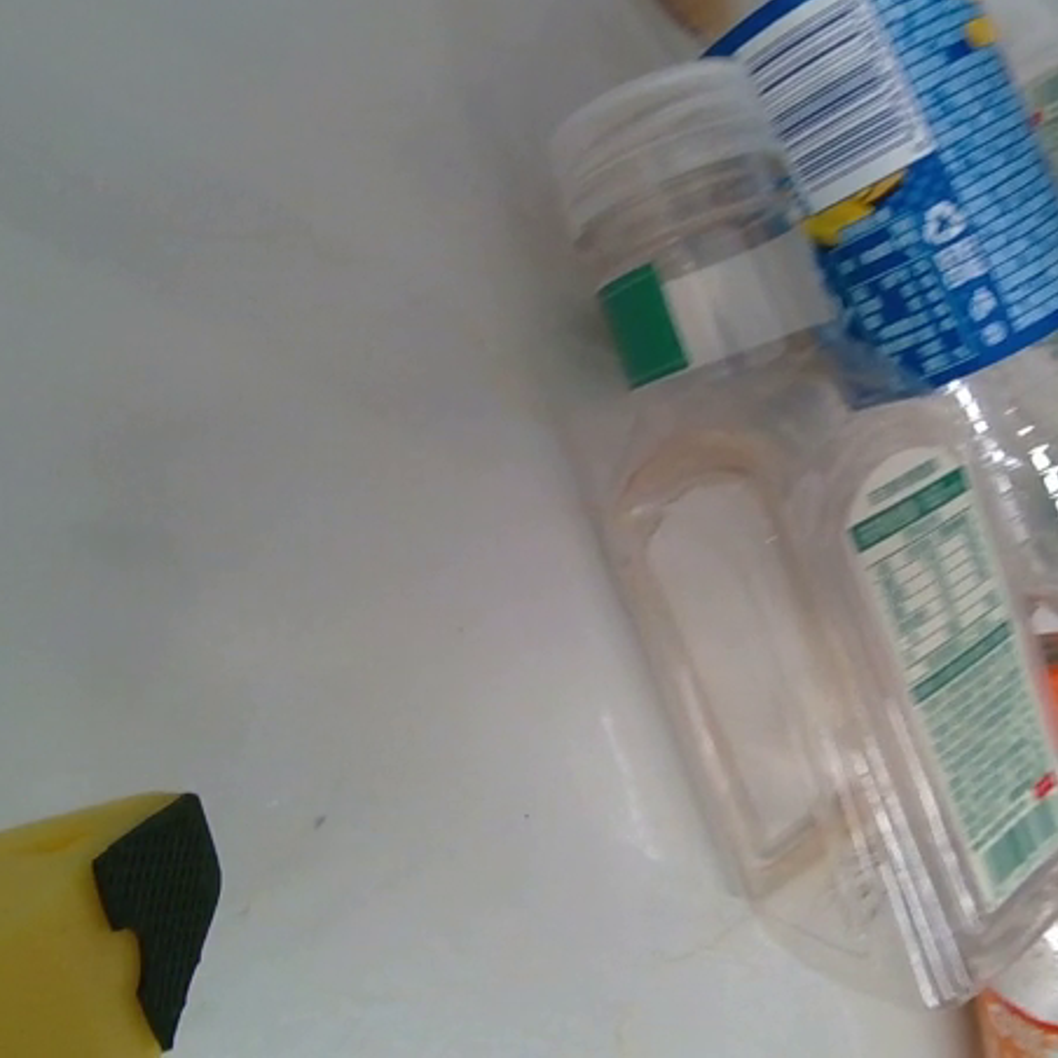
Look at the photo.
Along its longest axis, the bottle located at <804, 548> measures 15.9 cm.
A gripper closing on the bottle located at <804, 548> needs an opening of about 7.1 cm.
